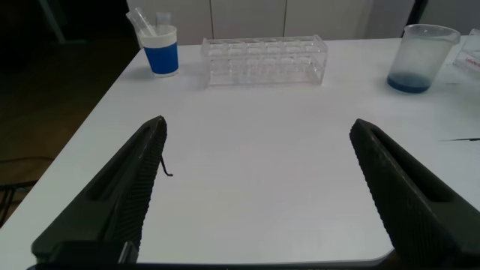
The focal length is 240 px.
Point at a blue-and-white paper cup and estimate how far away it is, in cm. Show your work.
Location: (160, 44)
Edge pixels: (148, 58), (176, 46)
Span in pixels = √((176 - 148)² + (58 - 46)²) = 30 px
True span ≈ 6.5 cm
Distance = focal length · true span / span in pixels = 240 · 6.5 / 30 = 52.0 cm
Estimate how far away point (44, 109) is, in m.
1.879
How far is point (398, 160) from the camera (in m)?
0.089
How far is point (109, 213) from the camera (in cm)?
6.9
